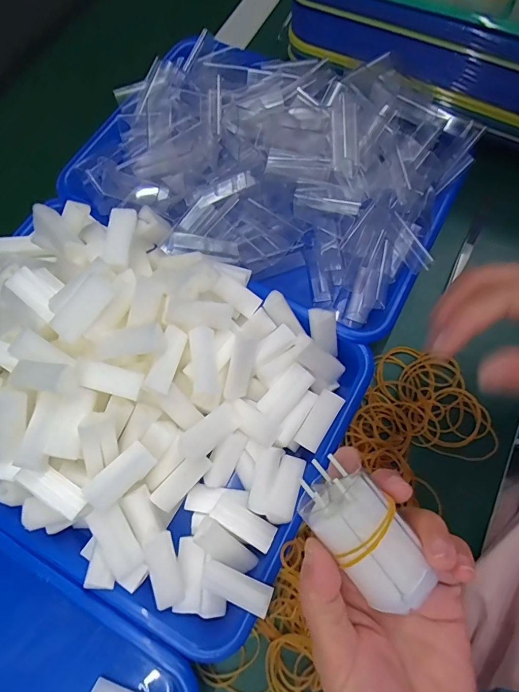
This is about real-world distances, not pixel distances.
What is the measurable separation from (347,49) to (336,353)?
0.287m

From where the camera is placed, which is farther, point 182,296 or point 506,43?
point 506,43

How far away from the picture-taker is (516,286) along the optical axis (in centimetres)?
20.8

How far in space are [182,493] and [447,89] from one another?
41.0 centimetres

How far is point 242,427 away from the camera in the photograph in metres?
0.291

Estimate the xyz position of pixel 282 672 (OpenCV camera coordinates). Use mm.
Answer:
(15, 216, 269)

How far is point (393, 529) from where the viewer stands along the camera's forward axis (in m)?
0.192

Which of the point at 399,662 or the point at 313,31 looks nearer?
the point at 399,662

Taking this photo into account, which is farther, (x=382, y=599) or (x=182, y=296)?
(x=182, y=296)

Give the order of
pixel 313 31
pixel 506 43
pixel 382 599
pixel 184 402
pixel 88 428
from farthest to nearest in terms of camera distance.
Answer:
pixel 313 31
pixel 506 43
pixel 184 402
pixel 88 428
pixel 382 599

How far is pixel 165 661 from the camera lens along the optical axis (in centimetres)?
25.3

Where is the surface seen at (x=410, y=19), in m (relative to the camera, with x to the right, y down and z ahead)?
(0.124, -0.268, 0.335)

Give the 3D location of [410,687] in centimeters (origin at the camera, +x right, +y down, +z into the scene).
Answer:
(6.9, 15.5, 18.5)

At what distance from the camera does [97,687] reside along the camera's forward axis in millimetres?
261

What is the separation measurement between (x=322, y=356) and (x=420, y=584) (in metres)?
0.152

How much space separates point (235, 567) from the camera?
0.899ft

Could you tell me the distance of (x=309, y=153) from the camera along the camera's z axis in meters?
0.343

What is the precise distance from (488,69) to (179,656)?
0.495 m

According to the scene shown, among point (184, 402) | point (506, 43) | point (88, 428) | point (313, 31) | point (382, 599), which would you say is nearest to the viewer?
point (382, 599)

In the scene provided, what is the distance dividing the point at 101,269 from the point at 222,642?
9.98 inches

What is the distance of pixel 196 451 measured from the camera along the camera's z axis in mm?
291

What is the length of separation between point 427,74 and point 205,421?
1.178 ft

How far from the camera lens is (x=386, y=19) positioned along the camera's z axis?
342 millimetres
